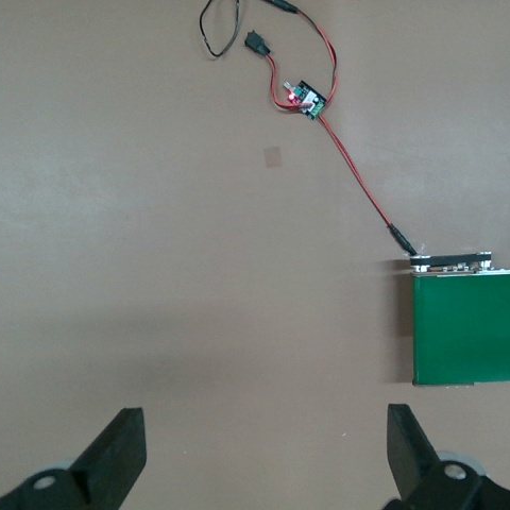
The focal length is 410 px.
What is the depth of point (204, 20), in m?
0.59
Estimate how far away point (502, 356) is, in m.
0.56
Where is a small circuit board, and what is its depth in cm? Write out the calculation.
Pixel: (302, 95)
Edges: (286, 82), (321, 111)
Size in the image = √((321 − 286)² + (111 − 82)²) = 45 px
Real size ≈ 6.7 cm
Distance from the camera = focal length × real size ÷ size in the image = 410 × 6.7 ÷ 45 = 61.0 cm
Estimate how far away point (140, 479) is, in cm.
64.6
